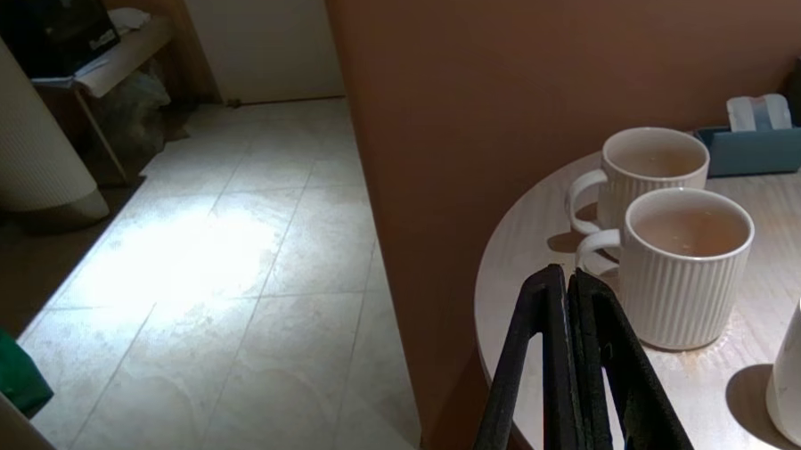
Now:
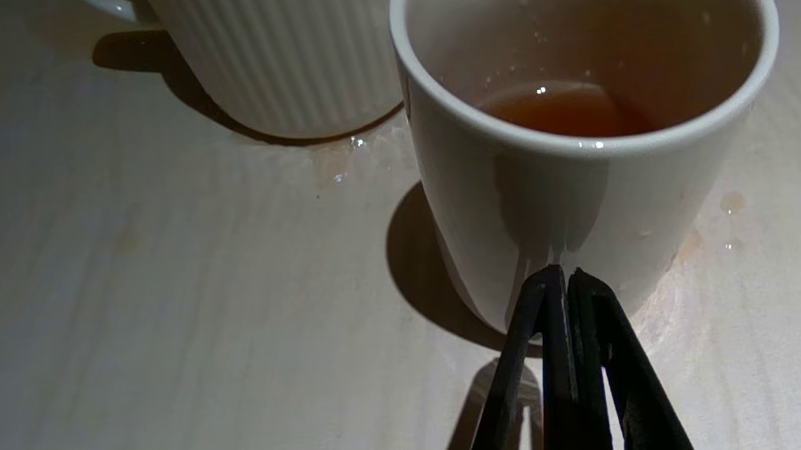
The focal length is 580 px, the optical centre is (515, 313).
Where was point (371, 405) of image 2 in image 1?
out of view
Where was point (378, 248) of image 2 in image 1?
[722, 404]
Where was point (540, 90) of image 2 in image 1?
out of view
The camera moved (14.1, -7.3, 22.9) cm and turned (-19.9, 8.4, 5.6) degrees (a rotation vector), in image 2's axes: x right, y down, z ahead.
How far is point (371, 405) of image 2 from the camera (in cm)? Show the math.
Match in image 1: out of view, so can't triangulate
Depth by eye ≈ 18.9 cm
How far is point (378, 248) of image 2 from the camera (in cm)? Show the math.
Match in image 1: (722, 404)
Lens distortion: small
Corrected for the turn = (722, 404) rotated by (19.9, -8.4, -5.6) degrees = (629, 185)
Parallax in x = 629 − 378 = 251 px
Pixels from centre = 629 − 515 = 114 px
Depth = (focal length × move right − pixels from centre × move ahead) / parallax = (580 × 14.1 − 114 × 22.9) / 251 = (8178 − 2610.6) / 251 = 5567.4 / 251 = 22.2 cm
